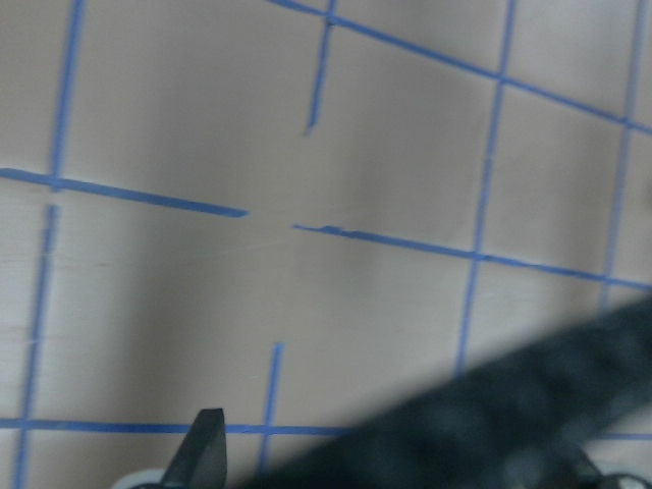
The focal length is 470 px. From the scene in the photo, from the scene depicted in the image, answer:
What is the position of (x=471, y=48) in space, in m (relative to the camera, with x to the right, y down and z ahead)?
(0.166, -0.230, 0.554)

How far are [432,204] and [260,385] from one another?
0.286 meters

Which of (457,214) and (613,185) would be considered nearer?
(457,214)

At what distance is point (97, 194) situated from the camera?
465 millimetres

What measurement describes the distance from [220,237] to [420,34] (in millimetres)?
322

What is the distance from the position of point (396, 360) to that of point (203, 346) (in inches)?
8.82

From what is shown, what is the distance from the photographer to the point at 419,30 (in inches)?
21.12

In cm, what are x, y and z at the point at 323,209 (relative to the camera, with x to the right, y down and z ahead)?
(-0.8, -3.8, 52.4)

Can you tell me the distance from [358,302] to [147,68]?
0.332 m

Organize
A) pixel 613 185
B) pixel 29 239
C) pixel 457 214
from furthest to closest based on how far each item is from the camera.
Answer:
pixel 613 185, pixel 457 214, pixel 29 239

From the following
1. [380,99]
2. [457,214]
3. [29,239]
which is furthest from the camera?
[457,214]

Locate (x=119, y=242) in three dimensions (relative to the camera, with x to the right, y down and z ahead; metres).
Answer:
(-0.213, -0.001, 0.476)

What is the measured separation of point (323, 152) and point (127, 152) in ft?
0.661

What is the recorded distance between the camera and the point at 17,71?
1.454 ft

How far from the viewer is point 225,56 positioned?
19.22 inches

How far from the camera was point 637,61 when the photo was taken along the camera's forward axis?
61.6cm

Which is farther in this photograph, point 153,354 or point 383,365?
point 383,365

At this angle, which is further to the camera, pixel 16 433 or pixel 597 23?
pixel 597 23

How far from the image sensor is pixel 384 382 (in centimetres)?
55.9

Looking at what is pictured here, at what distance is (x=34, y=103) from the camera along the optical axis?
0.448 m

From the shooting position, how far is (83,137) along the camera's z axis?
461 millimetres

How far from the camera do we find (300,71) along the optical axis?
0.507m

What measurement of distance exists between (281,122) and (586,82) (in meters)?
0.397
